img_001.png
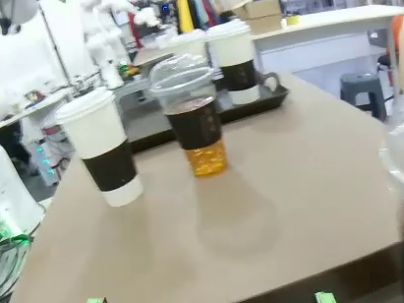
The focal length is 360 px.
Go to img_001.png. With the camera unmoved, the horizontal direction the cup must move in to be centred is right.
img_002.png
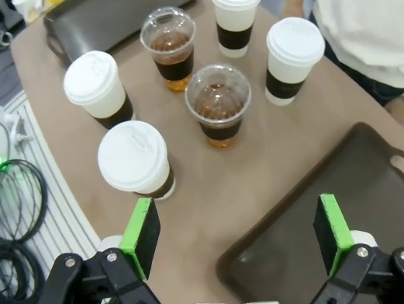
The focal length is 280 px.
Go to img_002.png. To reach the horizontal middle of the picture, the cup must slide left.
